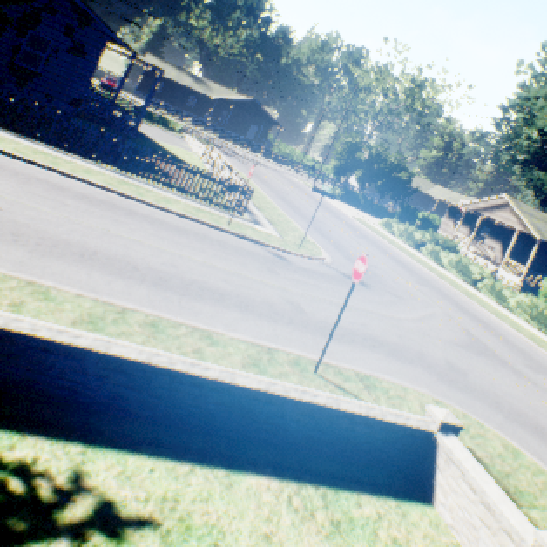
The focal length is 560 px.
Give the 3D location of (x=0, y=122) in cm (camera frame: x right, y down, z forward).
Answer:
(-920, -529, 1993)

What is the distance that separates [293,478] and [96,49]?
77.2 feet

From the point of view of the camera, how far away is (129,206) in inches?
681

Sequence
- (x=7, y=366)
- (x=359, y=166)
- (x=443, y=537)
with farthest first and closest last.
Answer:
(x=359, y=166), (x=443, y=537), (x=7, y=366)

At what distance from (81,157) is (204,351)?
532 inches

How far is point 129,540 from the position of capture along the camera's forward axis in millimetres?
5709

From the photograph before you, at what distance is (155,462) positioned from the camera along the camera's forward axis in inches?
269

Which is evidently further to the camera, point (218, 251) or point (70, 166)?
point (70, 166)

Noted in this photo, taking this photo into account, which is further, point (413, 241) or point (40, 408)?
point (413, 241)

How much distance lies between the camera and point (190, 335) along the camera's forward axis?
1005cm

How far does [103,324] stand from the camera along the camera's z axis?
360 inches

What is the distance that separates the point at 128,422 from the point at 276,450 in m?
1.89

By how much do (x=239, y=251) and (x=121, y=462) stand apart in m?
11.2

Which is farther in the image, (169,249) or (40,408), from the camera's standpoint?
(169,249)

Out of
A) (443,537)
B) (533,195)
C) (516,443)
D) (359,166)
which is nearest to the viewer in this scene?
(443,537)

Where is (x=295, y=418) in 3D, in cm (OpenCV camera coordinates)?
(34, 182, 784)

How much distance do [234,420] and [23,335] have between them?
2.67 m

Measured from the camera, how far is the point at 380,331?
50.5 feet

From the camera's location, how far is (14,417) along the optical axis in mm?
6611

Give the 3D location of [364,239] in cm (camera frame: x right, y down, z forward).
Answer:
(561, -213, 3355)

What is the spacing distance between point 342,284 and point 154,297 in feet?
29.1

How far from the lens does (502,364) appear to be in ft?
57.6

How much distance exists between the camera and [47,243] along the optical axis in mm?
11740
